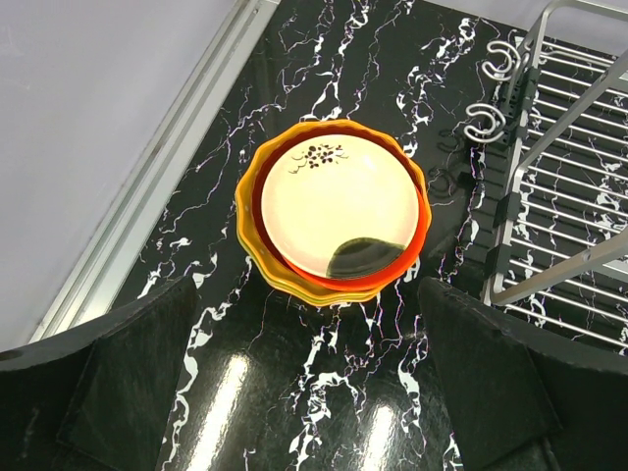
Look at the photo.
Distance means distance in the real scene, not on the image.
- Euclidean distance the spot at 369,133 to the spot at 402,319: 20.0 cm
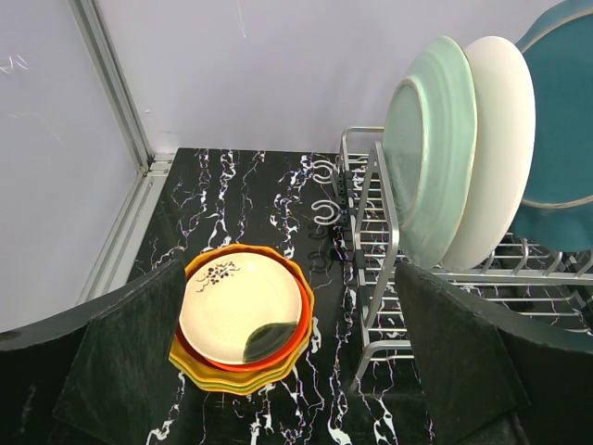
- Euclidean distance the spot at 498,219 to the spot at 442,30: 45.1 cm
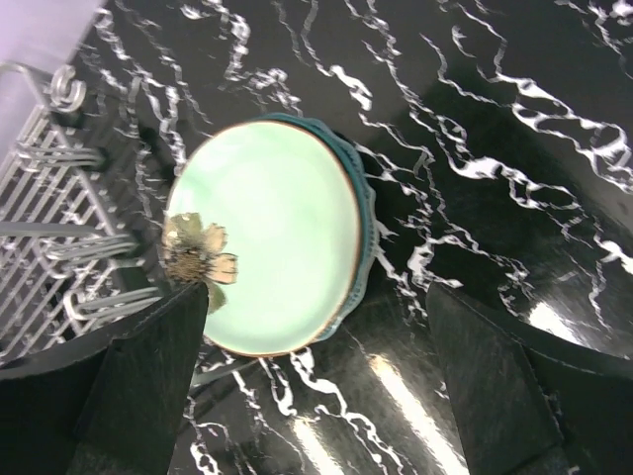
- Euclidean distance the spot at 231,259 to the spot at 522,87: 26.9 cm
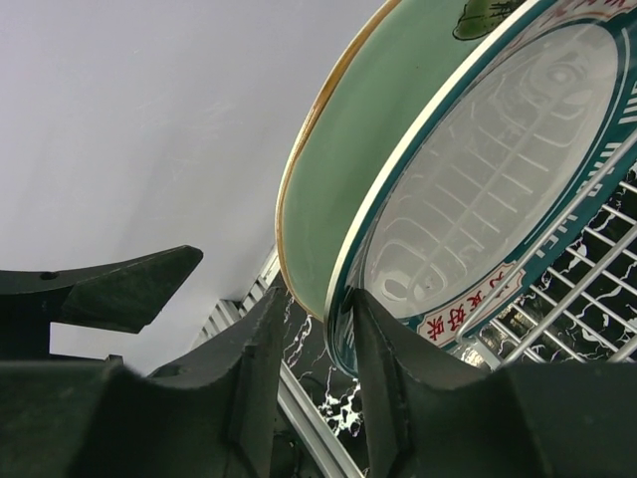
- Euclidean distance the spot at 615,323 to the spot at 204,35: 55.0 cm
